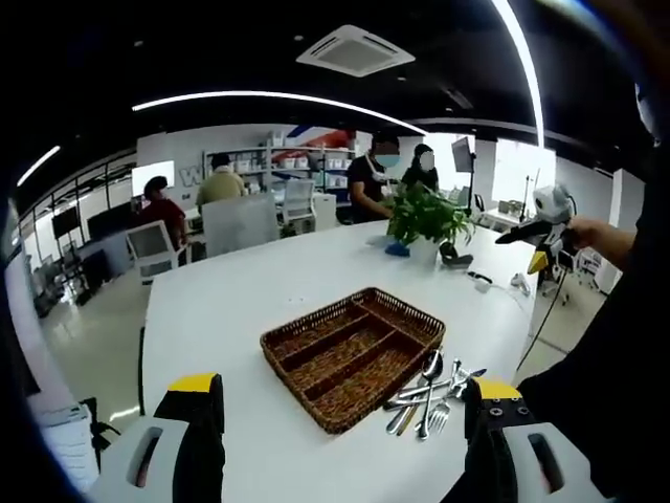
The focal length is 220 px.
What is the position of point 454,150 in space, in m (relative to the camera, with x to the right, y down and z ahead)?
(1.172, -1.346, 1.955)

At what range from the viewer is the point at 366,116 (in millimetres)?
4849

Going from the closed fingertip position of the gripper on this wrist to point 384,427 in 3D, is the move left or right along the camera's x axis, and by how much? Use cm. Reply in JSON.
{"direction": "right", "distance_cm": 6.6}

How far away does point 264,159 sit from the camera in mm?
4516

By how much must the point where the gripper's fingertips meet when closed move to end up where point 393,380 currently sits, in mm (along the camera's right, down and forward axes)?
(81, 137, 224)

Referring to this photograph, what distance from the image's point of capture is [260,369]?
41.7 centimetres

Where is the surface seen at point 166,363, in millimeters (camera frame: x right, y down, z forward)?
(-448, 222, 376)

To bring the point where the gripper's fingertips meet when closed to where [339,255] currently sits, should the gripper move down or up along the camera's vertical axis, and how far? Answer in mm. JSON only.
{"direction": "up", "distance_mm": 131}

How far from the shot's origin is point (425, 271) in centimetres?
85.9

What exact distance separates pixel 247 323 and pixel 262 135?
17.827 ft

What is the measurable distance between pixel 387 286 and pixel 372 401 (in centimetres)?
46.6

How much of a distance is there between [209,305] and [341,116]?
5964mm

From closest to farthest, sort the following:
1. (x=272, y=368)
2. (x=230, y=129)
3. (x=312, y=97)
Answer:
(x=272, y=368), (x=312, y=97), (x=230, y=129)

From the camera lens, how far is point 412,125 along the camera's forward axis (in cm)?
476.7

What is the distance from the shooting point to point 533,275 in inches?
33.68

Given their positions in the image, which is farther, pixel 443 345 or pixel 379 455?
pixel 443 345

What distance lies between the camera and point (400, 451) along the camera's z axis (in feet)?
0.871

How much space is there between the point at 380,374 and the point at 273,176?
5.400 m

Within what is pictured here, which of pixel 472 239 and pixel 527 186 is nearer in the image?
pixel 472 239

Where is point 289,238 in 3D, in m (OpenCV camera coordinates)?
(-0.333, -0.197, 1.220)

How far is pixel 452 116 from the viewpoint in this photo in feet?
11.671

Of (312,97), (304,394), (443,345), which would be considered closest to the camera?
(304,394)

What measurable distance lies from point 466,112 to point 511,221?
9.151 ft

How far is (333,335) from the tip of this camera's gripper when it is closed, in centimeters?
36.9

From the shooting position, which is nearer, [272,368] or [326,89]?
[272,368]

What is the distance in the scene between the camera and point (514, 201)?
3128mm

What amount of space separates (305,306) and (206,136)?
5428 millimetres
